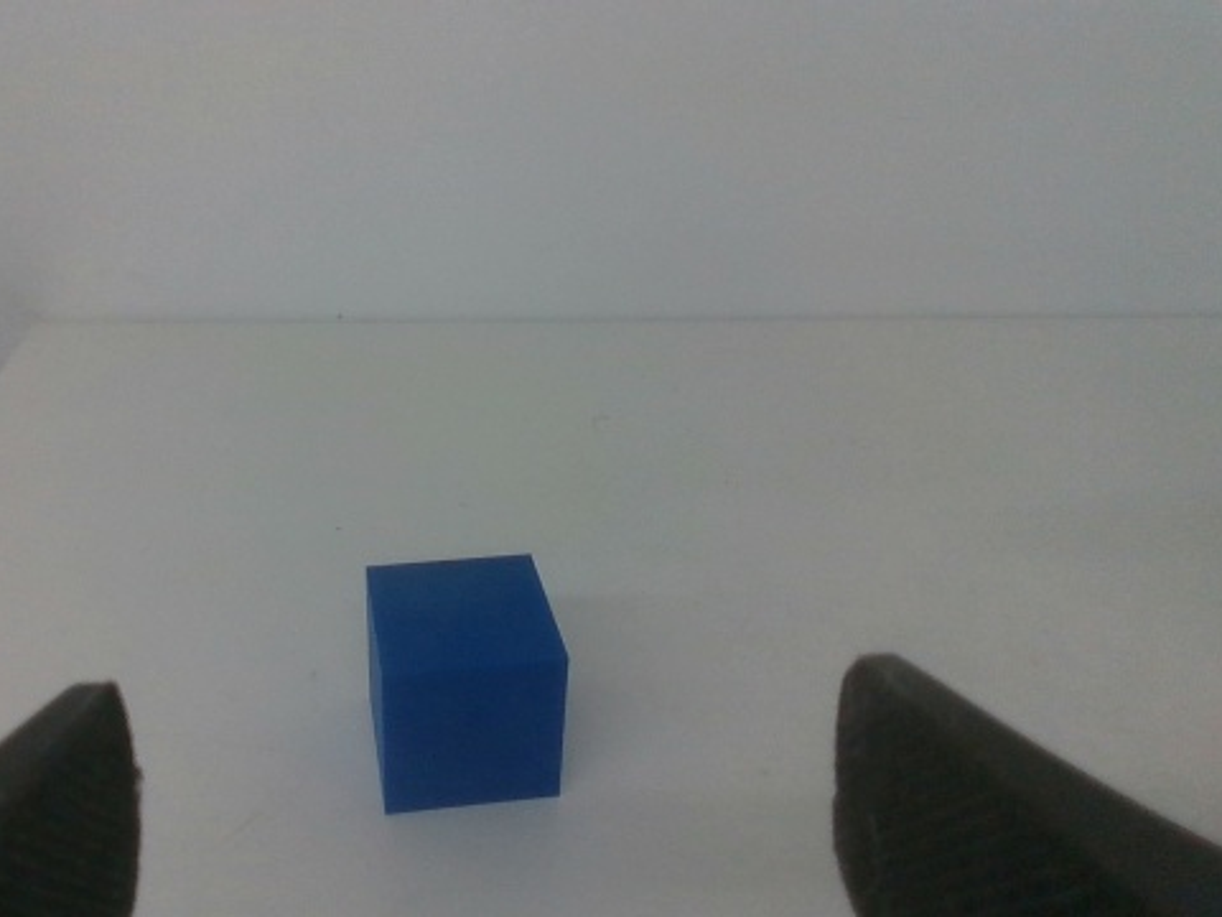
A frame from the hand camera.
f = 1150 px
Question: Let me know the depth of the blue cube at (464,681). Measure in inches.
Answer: Around 12.1 in.

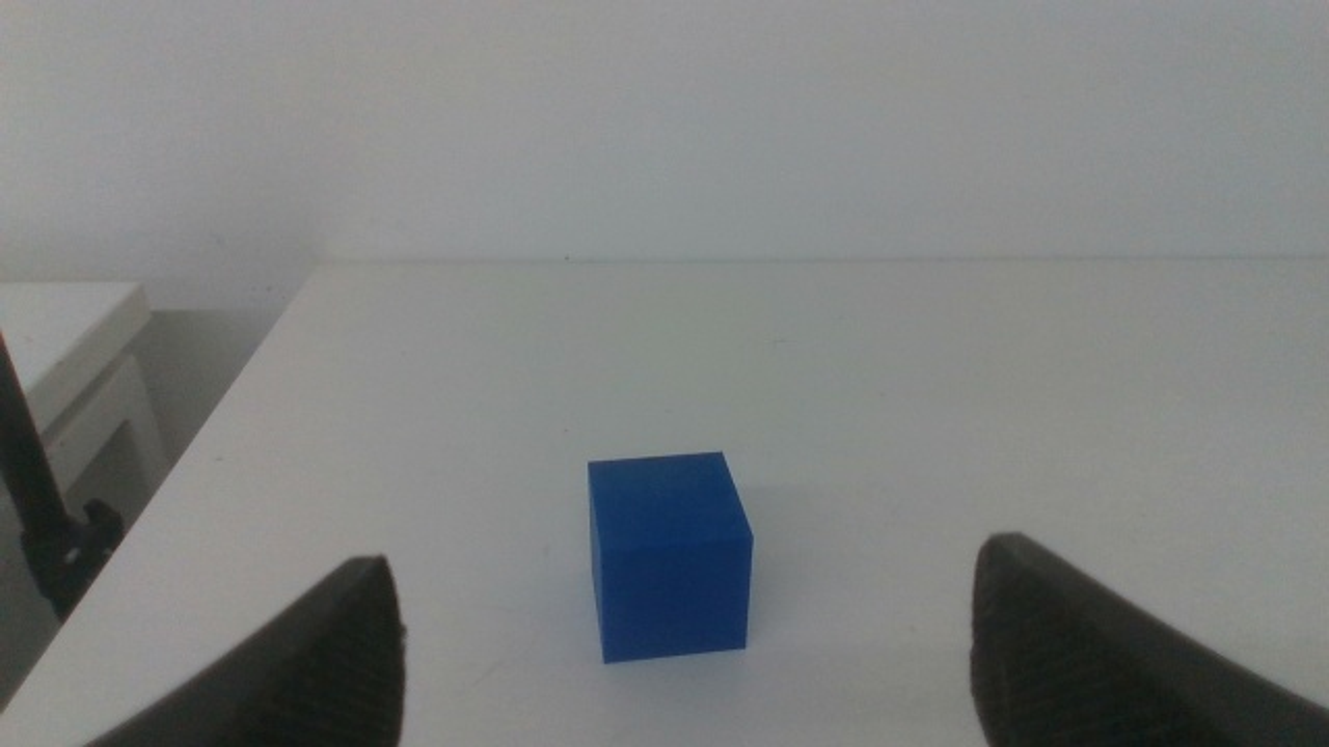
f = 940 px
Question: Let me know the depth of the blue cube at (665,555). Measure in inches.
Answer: Around 12.1 in.

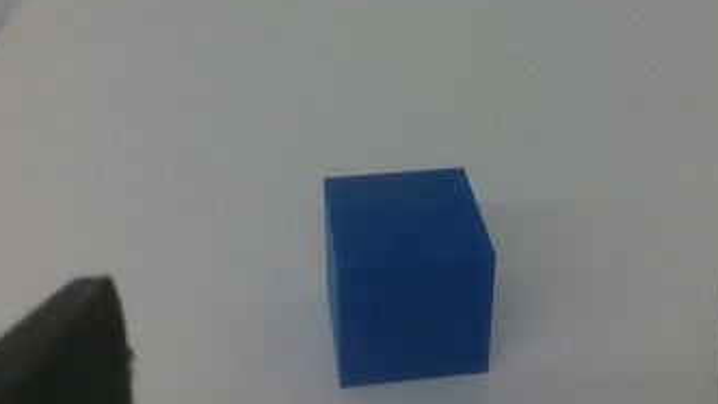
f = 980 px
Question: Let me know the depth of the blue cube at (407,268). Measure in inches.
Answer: Around 12.0 in.

